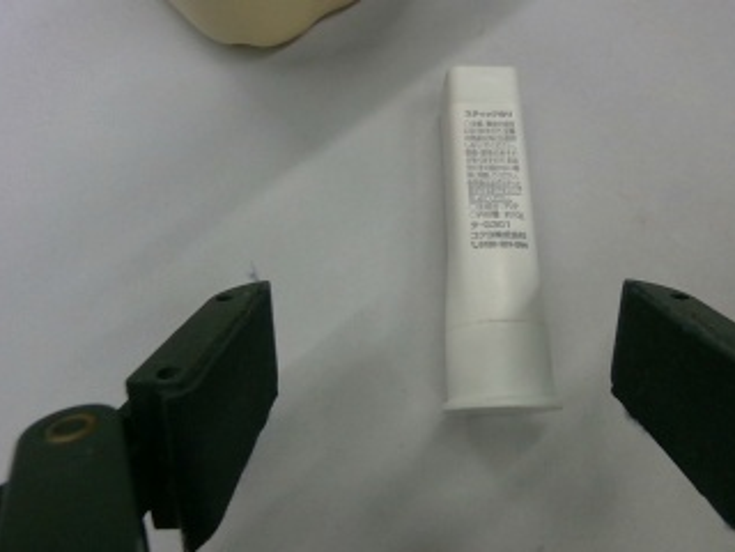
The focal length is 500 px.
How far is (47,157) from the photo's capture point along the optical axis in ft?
0.484

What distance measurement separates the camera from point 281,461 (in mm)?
122

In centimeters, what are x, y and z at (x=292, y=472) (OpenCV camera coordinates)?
(-1.8, 4.7, 12.1)

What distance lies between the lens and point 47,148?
148 mm

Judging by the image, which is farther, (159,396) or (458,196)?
(458,196)

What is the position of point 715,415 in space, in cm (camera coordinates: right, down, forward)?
(5.0, 2.0, 6.8)

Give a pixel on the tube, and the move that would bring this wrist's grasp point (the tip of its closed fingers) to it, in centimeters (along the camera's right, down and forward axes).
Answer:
(494,247), offset (1.1, -1.4, 0.0)

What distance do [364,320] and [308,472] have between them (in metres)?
0.039

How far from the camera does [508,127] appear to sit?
12.4 cm

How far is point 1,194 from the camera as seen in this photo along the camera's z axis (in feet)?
0.474

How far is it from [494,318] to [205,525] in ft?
0.220

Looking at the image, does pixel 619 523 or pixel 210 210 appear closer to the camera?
pixel 619 523

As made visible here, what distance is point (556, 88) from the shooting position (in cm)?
15.2

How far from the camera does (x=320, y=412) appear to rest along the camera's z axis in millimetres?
125

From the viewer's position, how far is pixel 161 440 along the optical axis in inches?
2.58

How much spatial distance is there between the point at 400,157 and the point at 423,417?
73 millimetres

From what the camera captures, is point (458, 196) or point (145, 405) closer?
point (145, 405)

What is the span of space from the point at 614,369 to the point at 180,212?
4.57 inches
